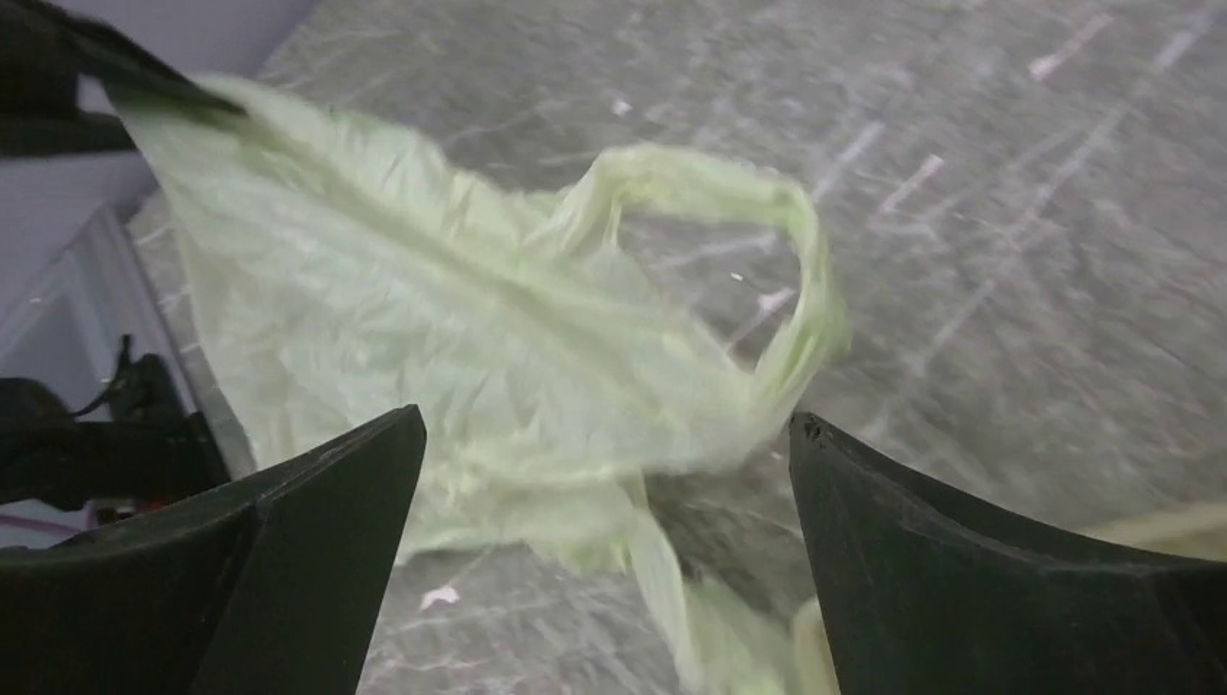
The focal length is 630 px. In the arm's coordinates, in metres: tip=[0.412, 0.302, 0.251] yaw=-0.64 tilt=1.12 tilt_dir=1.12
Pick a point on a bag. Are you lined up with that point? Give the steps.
Bag: pixel (398, 285)
Spot straight below the gripper: (765, 458)
Offset right in the picture ~ -0.125 m
Offset up in the picture ~ 0.068 m
Picture right, in the arm's axes = (cos(yaw), sin(yaw)) = (cos(-0.64), sin(-0.64)) = (0.802, -0.597)
Picture up, in the arm's axes = (-sin(yaw), cos(yaw)) = (0.597, 0.802)
Move = offset right * picture right + offset up * picture up = -0.125 * (0.802, -0.597) + 0.068 * (0.597, 0.802) = (-0.060, 0.129) m
Target = tip + move = (0.412, 0.302) + (-0.060, 0.129) = (0.352, 0.431) m
Distance to move = sqrt((-0.060)**2 + 0.129**2) = 0.142 m
Lined up (within 0.02 m)? 0.142 >= 0.02, so no
